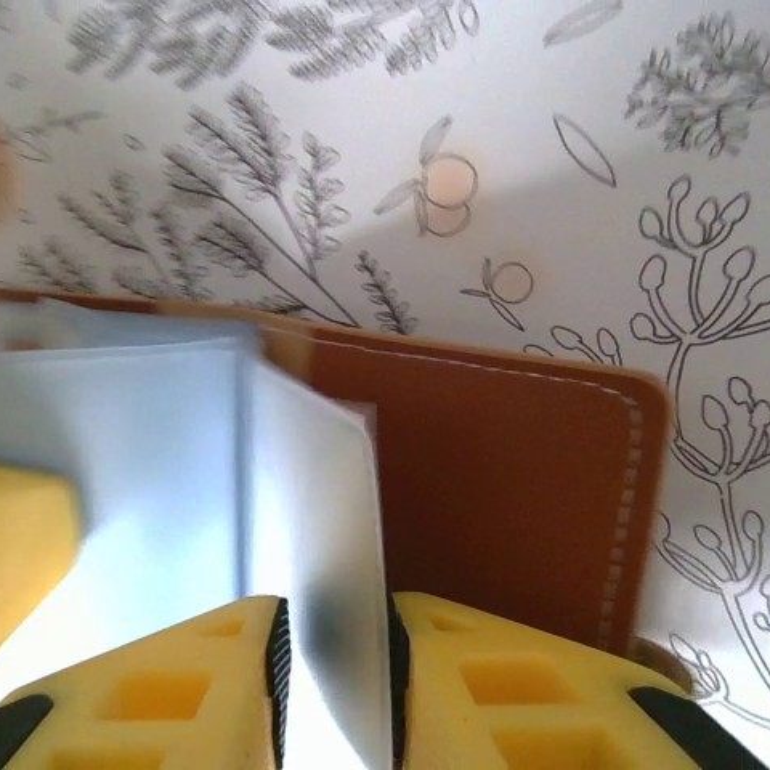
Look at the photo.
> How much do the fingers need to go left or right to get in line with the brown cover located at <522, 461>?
Right: 2.9 centimeters
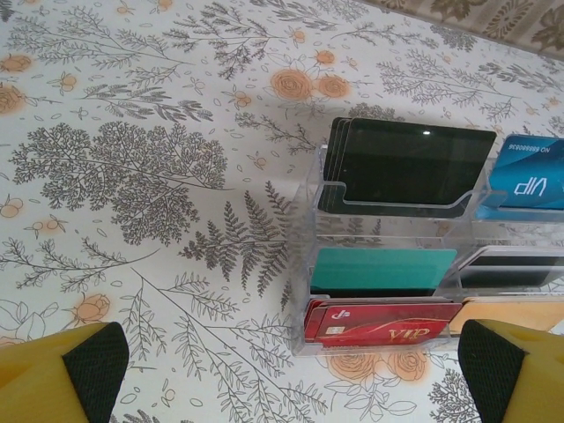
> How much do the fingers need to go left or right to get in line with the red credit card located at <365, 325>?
Right: 4.7 centimeters
